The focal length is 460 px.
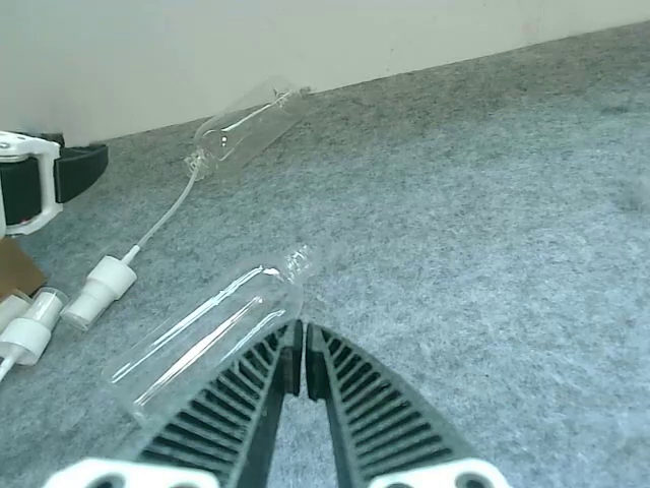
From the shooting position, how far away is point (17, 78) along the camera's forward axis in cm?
39.0

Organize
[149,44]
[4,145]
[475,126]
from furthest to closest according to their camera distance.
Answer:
1. [149,44]
2. [475,126]
3. [4,145]

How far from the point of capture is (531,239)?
0.25 meters

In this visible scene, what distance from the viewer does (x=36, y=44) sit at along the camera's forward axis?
0.37 m

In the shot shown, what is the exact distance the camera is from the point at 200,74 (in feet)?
1.33

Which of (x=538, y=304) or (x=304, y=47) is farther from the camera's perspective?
(x=304, y=47)

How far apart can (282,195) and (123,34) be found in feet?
0.66

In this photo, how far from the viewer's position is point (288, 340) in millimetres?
118

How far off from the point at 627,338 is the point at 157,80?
15.57 inches

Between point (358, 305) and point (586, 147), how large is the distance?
0.19 metres

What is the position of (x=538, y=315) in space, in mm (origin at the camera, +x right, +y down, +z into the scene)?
(95, 34, 217)

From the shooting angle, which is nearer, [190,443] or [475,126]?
[190,443]

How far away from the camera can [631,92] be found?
13.16 inches

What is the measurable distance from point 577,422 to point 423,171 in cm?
18.2

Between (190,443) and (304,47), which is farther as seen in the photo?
(304,47)

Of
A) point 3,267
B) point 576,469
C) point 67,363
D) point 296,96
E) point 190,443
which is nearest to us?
point 190,443

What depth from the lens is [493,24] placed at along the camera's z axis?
1.322 ft

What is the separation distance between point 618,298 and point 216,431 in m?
0.20

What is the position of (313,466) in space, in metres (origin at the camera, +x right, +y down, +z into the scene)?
(-0.010, 0.090, 0.186)

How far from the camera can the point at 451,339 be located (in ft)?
0.71

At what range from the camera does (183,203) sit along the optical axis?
0.34m

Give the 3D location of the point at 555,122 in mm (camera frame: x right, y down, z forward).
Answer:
(154, -86, 325)

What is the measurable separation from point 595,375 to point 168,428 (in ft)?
0.58
